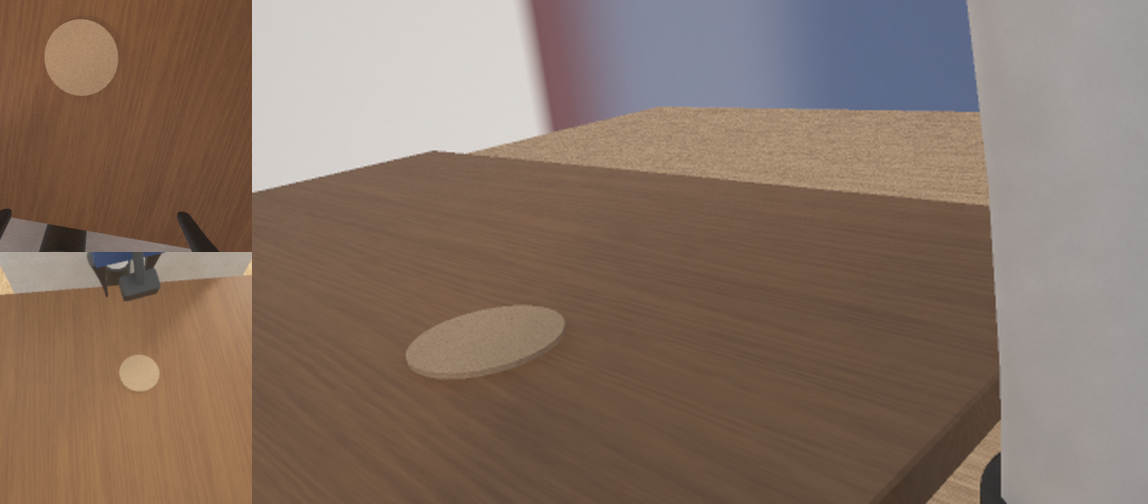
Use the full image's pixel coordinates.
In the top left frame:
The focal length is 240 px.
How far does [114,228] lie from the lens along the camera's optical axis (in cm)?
42.7

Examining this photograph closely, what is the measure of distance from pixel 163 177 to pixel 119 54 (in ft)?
0.684

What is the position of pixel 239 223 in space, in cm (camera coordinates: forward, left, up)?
(44.5, -19.2, -16.8)

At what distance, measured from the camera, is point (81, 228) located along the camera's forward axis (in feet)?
1.380

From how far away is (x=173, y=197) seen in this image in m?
0.417

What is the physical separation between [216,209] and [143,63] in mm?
277

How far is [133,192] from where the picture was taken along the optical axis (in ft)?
1.334

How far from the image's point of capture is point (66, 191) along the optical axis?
0.395 m

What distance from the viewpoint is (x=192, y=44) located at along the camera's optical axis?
0.341 metres

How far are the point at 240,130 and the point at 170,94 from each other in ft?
0.401

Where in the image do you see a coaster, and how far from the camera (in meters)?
(81, 57), 0.326 meters

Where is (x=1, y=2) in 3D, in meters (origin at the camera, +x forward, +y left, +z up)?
(0.296, 0.165, 0.165)

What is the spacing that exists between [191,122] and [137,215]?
18.3cm

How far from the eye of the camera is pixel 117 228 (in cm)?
42.8

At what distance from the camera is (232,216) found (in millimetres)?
439
